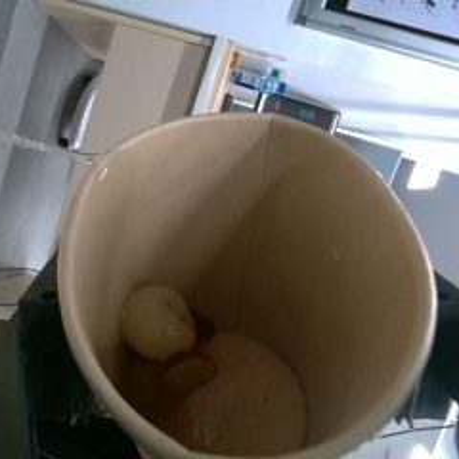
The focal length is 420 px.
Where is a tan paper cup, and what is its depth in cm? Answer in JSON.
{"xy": [232, 209], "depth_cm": 12.2}
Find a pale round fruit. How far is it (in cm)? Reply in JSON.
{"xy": [155, 320], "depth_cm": 10.9}
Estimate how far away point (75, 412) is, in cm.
7.9
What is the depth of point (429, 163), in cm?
211.9
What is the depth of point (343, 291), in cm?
9.6
